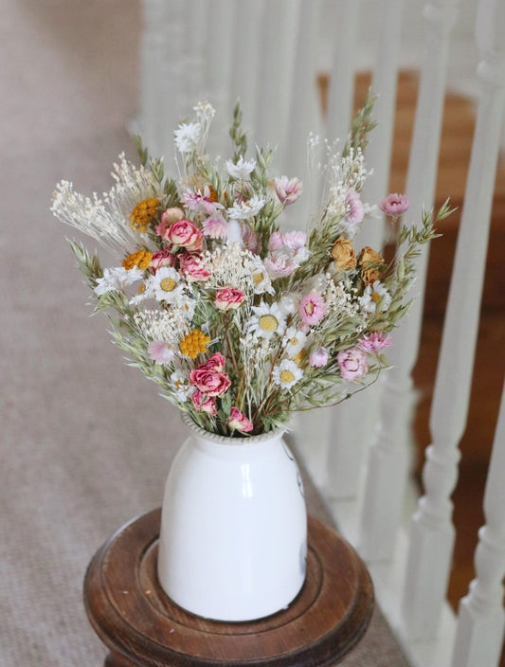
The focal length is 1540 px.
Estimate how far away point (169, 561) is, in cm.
127.1
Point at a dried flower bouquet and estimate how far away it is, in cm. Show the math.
Position in the image: (245, 278)
Edges: (52, 209), (393, 326)
Size in pixels = sqrt((393 - 52)**2 + (326 - 209)**2) = 361 px
Physical size ~ 28.1 cm
Depth = focal length * physical size / size in pixels = 1540 * 28.1 / 361 = 119.9 cm
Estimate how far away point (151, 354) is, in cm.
118.8
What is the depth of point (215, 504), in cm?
123.8
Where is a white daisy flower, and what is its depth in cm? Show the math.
Position in the image: (117, 279)
Edges: (94, 289), (142, 271)
Size in pixels = sqrt((142 - 94)**2 + (289 - 271)**2) = 51 px
Physical size ~ 4.0 cm
Depth = focal length * physical size / size in pixels = 1540 * 4.0 / 51 = 120.8 cm
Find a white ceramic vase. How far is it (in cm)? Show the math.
Position in the image: (232, 527)
Edges: (232, 620), (234, 438)
Size in pixels = sqrt((234 - 232)**2 + (620 - 438)**2) = 182 px
Physical size ~ 14.8 cm
Depth = focal length * physical size / size in pixels = 1540 * 14.8 / 182 = 125.2 cm
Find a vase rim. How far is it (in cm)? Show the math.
Position in the image: (229, 438)
Edges: (184, 423), (281, 435)
Size in pixels = sqrt((281 - 184)**2 + (435 - 423)**2) = 98 px
Physical size ~ 7.8 cm
Depth = focal length * physical size / size in pixels = 1540 * 7.8 / 98 = 122.6 cm
